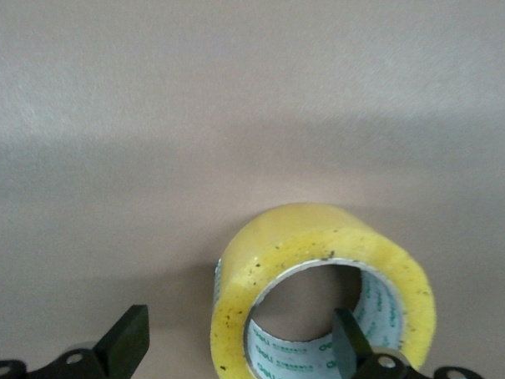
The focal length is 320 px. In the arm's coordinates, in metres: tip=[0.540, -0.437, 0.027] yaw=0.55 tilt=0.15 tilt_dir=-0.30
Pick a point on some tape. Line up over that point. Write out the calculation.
Tape: pixel (296, 237)
Going straight down, the gripper lands at: (241, 326)
Gap right in the image ≈ 0.024 m
Gap up in the image ≈ 0.052 m
Image right, in the arm's axes = (cos(yaw), sin(yaw)) = (cos(0.55), sin(0.55)) = (0.853, 0.523)
Image up, in the arm's axes = (-sin(yaw), cos(yaw)) = (-0.523, 0.853)
Move = gap right × image right + gap up × image up = 0.024 × (0.853, 0.523) + 0.052 × (-0.523, 0.853) = (-0.007, 0.057) m
Target = tip + move = (0.540, -0.437) + (-0.007, 0.057) = (0.533, -0.380) m
Distance to move = √((-0.007)² + 0.057²) = 0.057 m
Lined up to begin with (within 0.02 m)? 0.057 ≥ 0.02, so no
